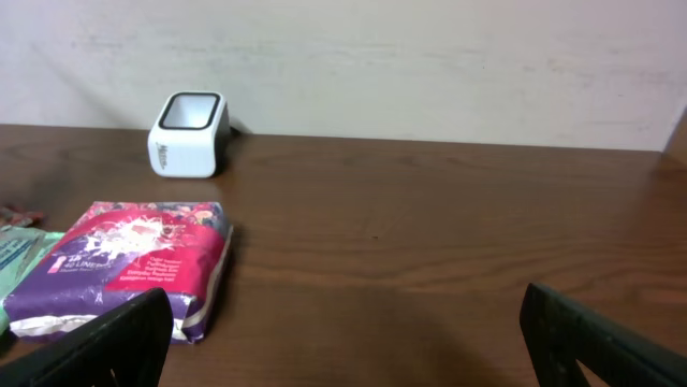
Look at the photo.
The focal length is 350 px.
- Estimate how far from the lens the point at (x=98, y=267) is.
- 25.2 cm
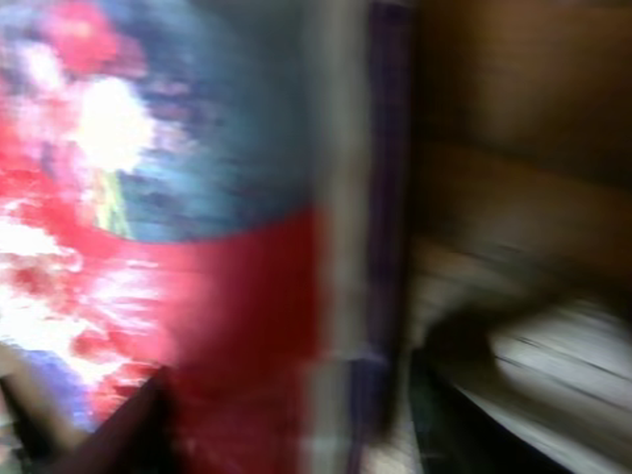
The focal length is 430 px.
- Estimate how far from the lens the point at (x=628, y=291) is.
- 7.1 cm
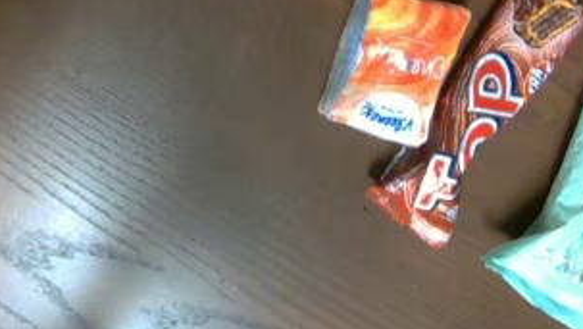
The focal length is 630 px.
- Estimate how far from the lens the point at (x=428, y=77) is.
- 32.9 cm
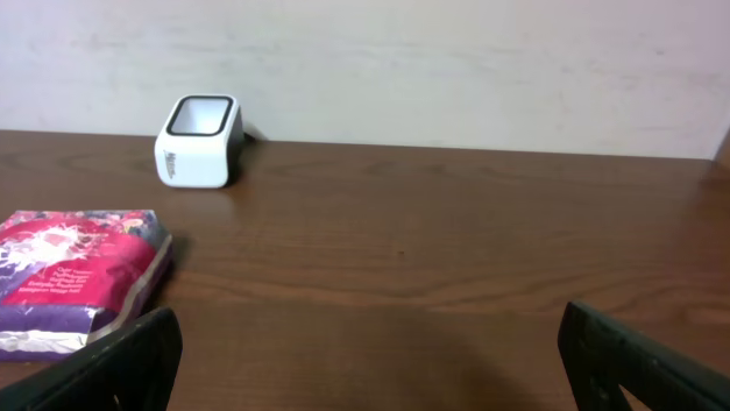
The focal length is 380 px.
- Estimate how far from the lens the point at (x=47, y=71) is.
- 56.2 cm
